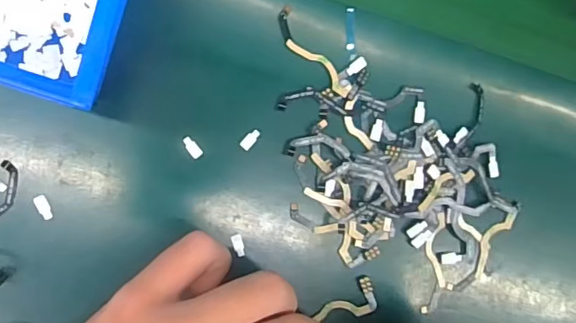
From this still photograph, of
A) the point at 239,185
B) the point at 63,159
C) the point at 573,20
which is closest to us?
the point at 63,159

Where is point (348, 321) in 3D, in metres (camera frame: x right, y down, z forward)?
(0.029, 0.080, 0.258)

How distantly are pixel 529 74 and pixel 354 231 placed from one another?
0.123m

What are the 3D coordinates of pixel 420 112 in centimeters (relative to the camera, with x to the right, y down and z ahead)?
(6.4, -2.4, 26.4)

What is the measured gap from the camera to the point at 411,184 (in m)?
0.259

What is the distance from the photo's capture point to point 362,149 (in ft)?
0.845

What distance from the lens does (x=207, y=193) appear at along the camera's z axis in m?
0.239

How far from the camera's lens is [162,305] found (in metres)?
0.188

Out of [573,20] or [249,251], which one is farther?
[573,20]

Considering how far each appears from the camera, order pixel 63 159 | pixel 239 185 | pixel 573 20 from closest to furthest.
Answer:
pixel 63 159, pixel 239 185, pixel 573 20

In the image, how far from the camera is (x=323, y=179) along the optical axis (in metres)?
0.251

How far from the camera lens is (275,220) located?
0.248 meters

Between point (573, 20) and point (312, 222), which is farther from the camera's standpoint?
point (573, 20)

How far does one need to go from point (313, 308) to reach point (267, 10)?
0.473 feet

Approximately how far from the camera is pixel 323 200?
25.2cm

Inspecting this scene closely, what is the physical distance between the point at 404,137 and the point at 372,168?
2.5 cm

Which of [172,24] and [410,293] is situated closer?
[172,24]

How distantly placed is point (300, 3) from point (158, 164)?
10.1 cm

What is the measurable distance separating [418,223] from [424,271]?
26 mm

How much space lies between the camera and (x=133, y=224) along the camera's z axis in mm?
228

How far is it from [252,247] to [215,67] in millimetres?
87

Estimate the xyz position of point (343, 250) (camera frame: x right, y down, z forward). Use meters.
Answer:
(0.026, 0.044, 0.255)

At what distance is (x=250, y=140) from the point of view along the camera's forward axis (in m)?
0.243
